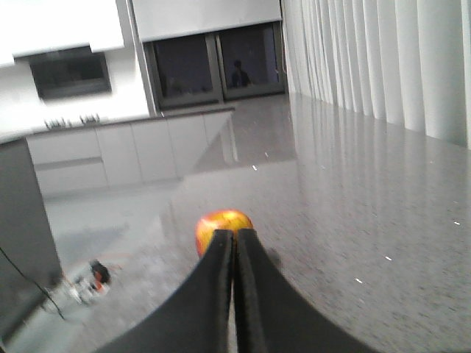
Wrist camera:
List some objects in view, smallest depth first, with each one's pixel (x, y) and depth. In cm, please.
- red and yellow apple: [233, 220], 42.1 cm
- white curtain: [407, 63], 109.8 cm

